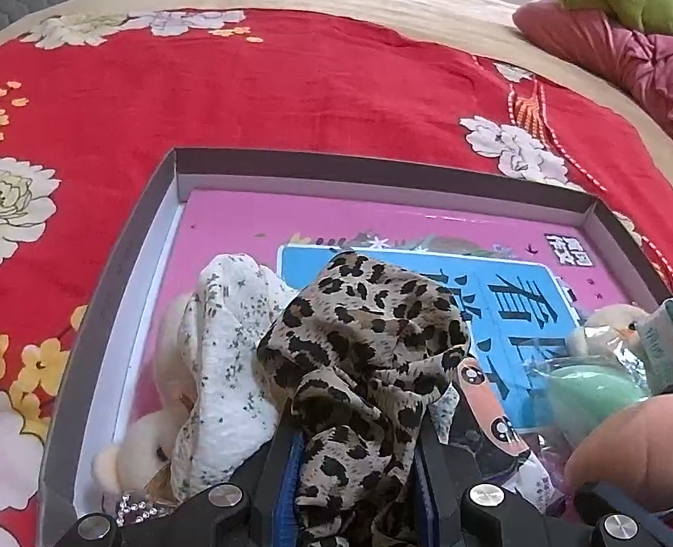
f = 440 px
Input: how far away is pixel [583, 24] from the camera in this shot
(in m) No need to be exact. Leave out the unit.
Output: 0.75
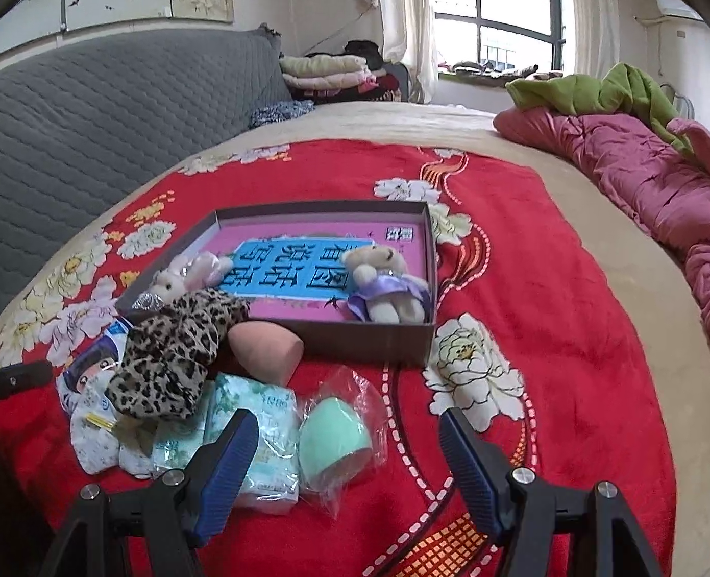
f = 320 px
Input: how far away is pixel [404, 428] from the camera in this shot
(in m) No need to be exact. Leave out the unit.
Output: 0.18
